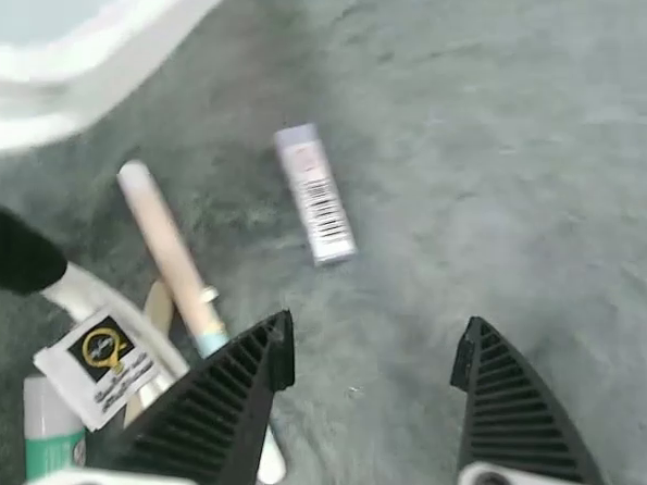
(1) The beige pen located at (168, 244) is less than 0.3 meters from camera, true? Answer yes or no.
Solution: yes
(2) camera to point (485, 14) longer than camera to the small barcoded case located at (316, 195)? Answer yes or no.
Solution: yes
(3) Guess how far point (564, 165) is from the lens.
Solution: Point (564, 165) sits 0.237 meters from the camera.
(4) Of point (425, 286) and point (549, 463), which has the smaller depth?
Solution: Between point (549, 463) and point (425, 286), the nearer to the camera turns out to be point (549, 463).
